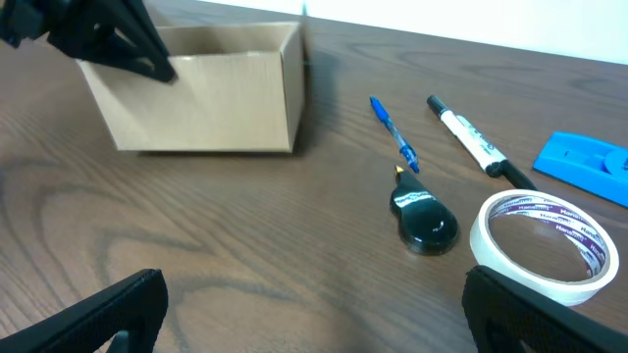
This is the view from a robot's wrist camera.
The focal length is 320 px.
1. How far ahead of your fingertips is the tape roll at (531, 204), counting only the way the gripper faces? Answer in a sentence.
The gripper's remaining advance to be level with the tape roll at (531, 204) is 6.3 in.
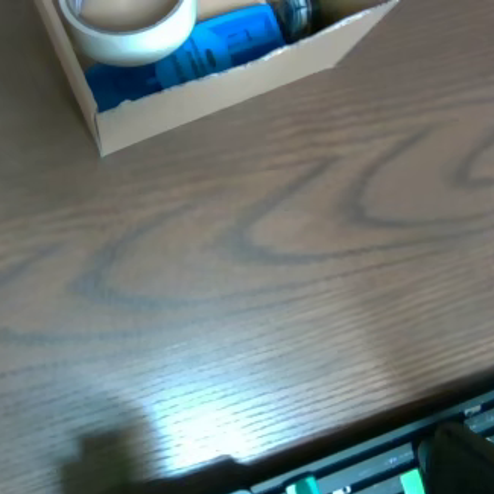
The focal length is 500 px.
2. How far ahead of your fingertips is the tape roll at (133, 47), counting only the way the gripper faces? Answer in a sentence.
The gripper's remaining advance to be level with the tape roll at (133, 47) is 10.9 in.
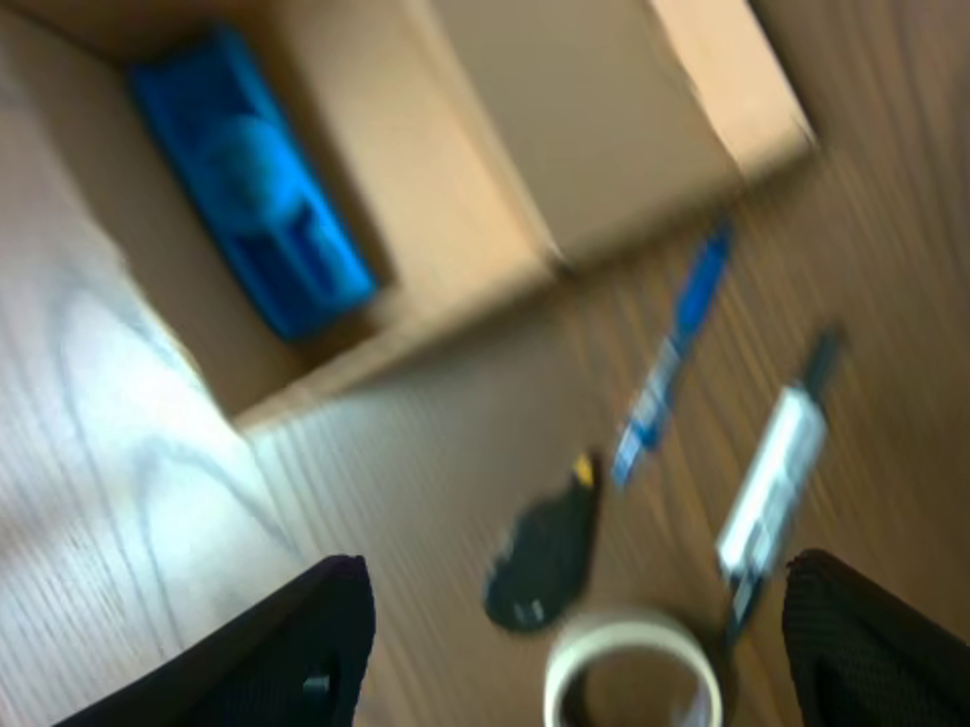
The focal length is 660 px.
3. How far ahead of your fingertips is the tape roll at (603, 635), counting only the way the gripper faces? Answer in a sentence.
The gripper's remaining advance to be level with the tape roll at (603, 635) is 6.7 in.
